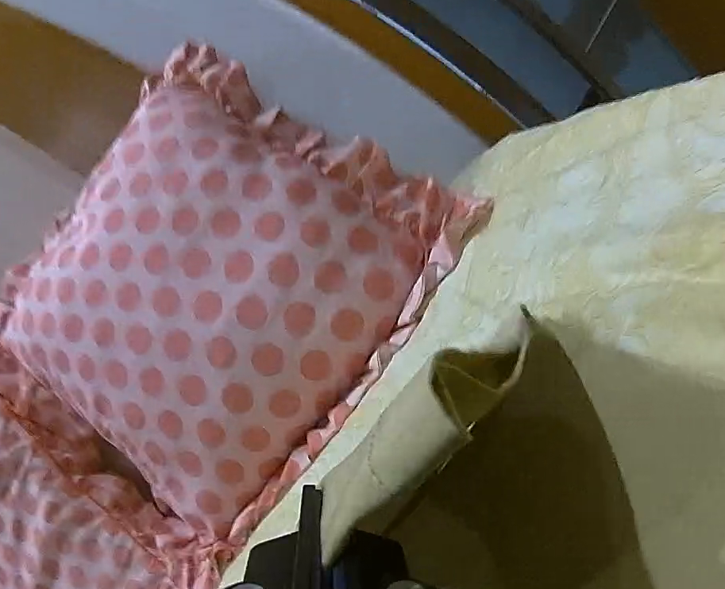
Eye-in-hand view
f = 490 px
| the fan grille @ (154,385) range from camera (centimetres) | Not in view. |
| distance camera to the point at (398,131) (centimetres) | 62.6 |
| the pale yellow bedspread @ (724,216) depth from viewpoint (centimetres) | 15.9 |
